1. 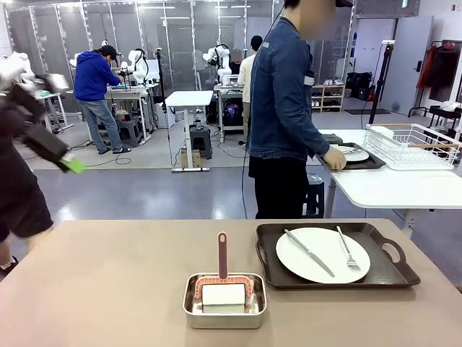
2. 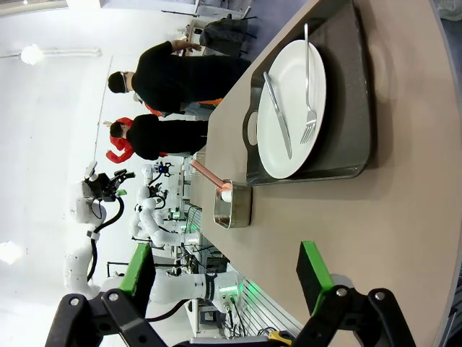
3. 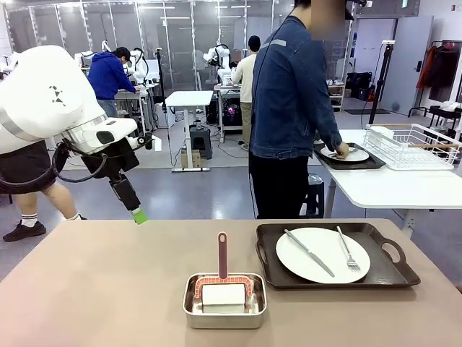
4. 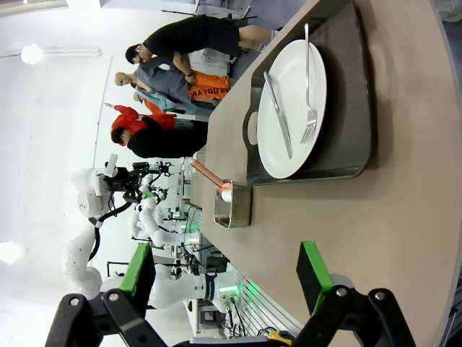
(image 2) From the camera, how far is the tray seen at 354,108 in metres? I'd say 0.32 metres.
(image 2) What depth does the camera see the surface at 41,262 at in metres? Somewhere near 3.65 metres.
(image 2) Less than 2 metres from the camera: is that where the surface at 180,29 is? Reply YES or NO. NO
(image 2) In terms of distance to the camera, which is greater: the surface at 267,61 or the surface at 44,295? Probably the surface at 44,295.
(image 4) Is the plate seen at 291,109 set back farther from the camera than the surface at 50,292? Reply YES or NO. NO
